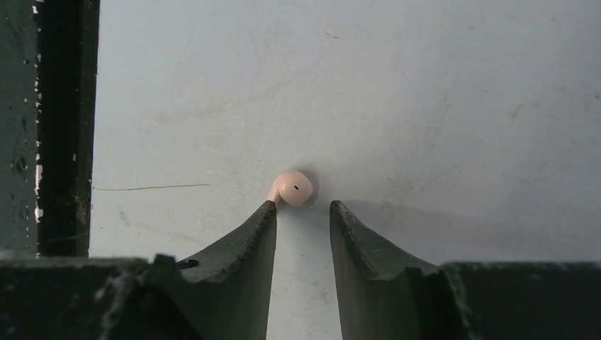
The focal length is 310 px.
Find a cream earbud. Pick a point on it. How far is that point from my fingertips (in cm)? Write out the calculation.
Where the fingertips would meet: at (301, 207), depth ~ 14.9 cm
Cream earbud: at (290, 189), depth ~ 14.9 cm
Forward = object depth - fingertip depth = 14.9 - 14.9 = 0.0 cm
Right of the fingertips ~ -0.5 cm
Down from the fingertips ~ -0.9 cm
Straight-line distance = sqrt(forward**2 + right**2 + down**2) = sqrt(0.0**2 + (-0.5)**2 + (-0.9)**2) = 1.0 cm
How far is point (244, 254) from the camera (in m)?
0.08
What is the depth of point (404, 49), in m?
0.13
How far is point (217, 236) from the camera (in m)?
0.17
